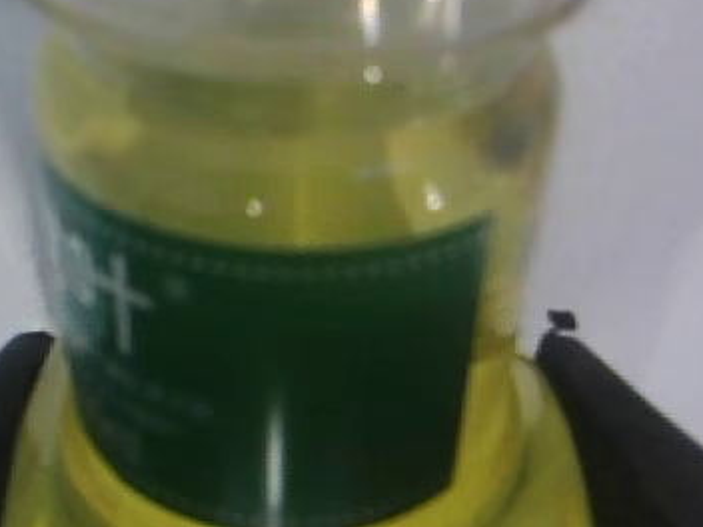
How far from the camera would you say the spot at (586, 332) is? Answer: Depth: 14.4 centimeters.
For the spot at (568, 230) and the spot at (574, 376), whose distance to the camera is larger? Answer: I'd go with the spot at (568, 230).
What's the distance from my viewpoint to the spot at (28, 370)? Answer: 10.6 centimeters, roughly.
what is distance of the spot at (686, 130) to the camera Answer: Roughly 12.4 centimeters.
